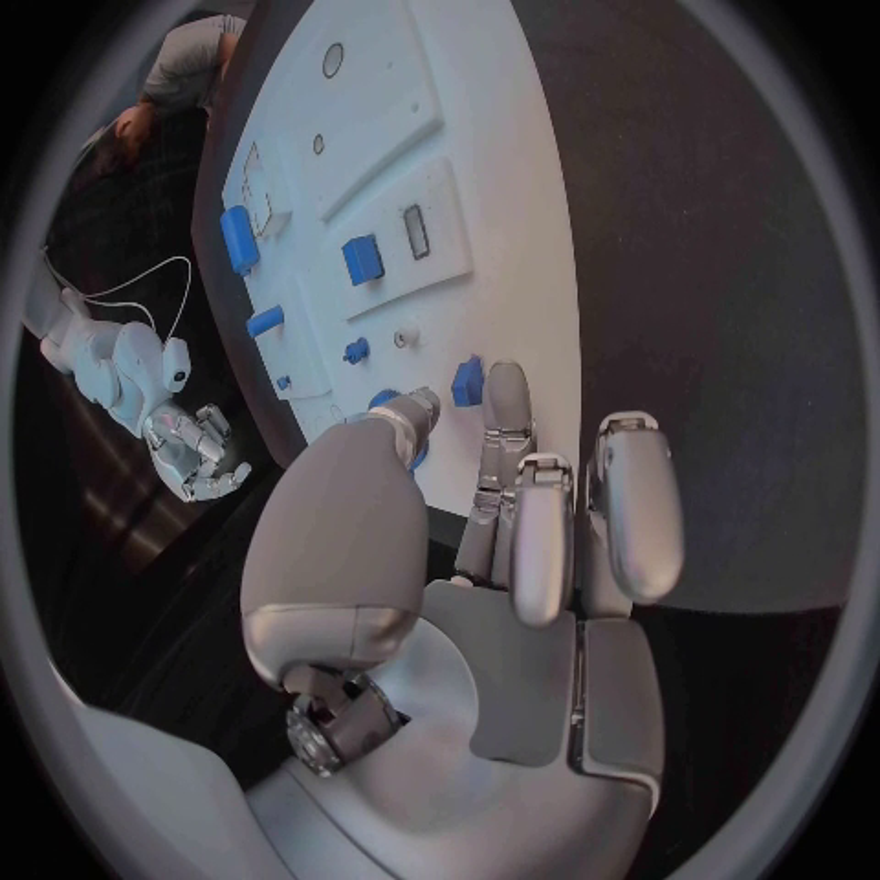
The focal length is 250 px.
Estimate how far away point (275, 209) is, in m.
0.150
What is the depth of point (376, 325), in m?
0.177
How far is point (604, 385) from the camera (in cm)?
12.0
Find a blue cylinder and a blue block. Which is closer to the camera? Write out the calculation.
Blue cylinder: at (274, 316), depth ≈ 21.0 cm
Blue block: at (362, 255), depth ≈ 12.8 cm
Comparison: 12.8 < 21.0
Closer to the camera: blue block
